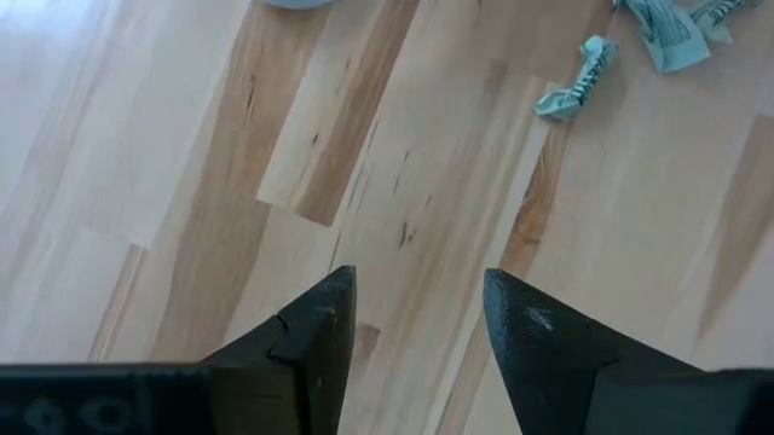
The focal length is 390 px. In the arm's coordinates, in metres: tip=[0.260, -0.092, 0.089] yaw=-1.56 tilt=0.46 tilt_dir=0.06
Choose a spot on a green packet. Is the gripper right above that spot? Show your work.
Green packet: pixel (562, 102)
Spot straight below the gripper: (414, 277)
Gap right in the image: about 0.073 m
Gap up in the image: about 0.086 m
Image right, in the arm's axes = (cos(yaw), sin(yaw)) = (cos(-1.56), sin(-1.56)) = (0.011, -1.000)
Image up, in the arm's axes = (-sin(yaw), cos(yaw)) = (1.000, 0.011)
Move = gap right * image right + gap up * image up = 0.073 * (0.011, -1.000) + 0.086 * (1.000, 0.011) = (0.087, -0.072) m
New position = tip + move = (0.260, -0.092) + (0.087, -0.072) = (0.347, -0.164) m
Length of the move = sqrt(0.087^2 + (-0.072)^2) = 0.113 m
Lined up (within 0.02 m)? 0.113 >= 0.02, so no
